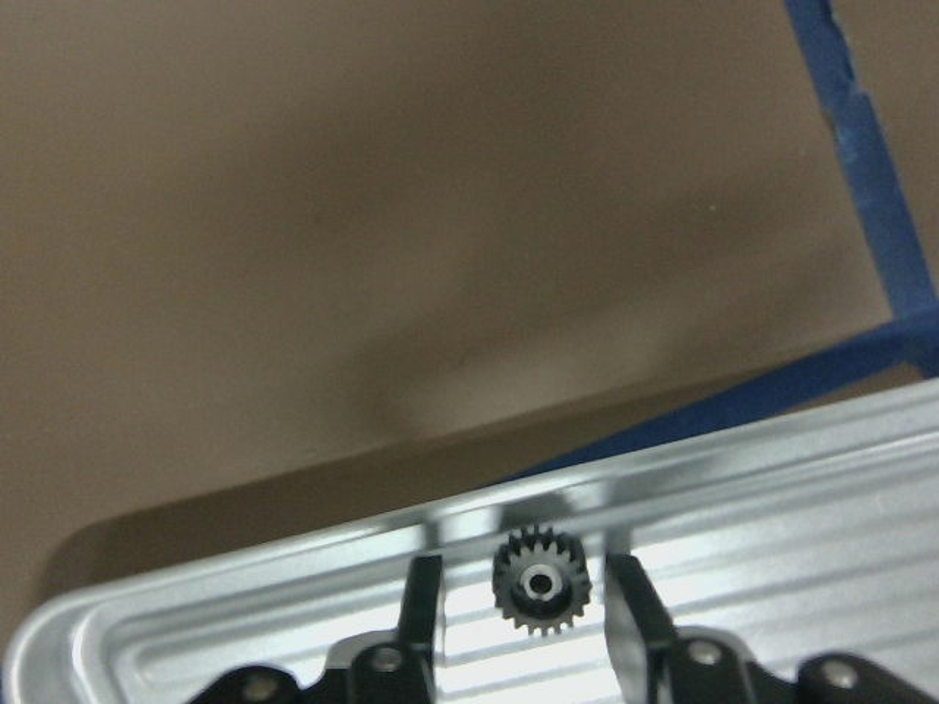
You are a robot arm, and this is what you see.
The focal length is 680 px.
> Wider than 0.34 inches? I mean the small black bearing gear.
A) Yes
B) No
A
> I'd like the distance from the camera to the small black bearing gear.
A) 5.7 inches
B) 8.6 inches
A
